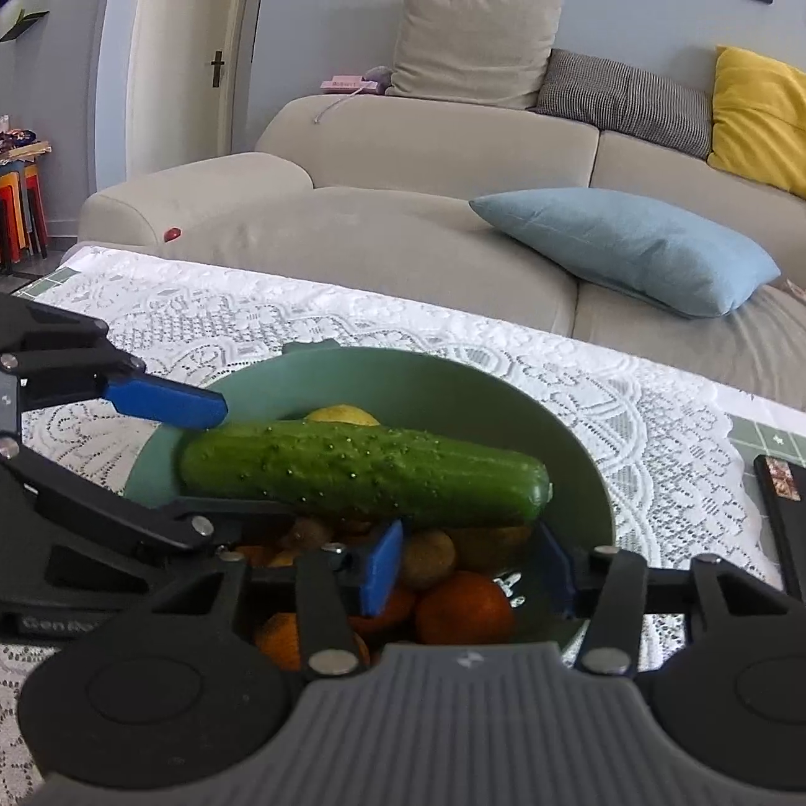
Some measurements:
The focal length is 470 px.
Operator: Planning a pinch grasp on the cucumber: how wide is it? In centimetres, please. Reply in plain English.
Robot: Roughly 3.6cm.
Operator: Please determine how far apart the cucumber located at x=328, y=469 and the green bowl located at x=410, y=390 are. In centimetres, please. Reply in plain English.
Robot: It comes to 9.1cm.
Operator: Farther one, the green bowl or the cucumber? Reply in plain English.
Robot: My answer is the green bowl.
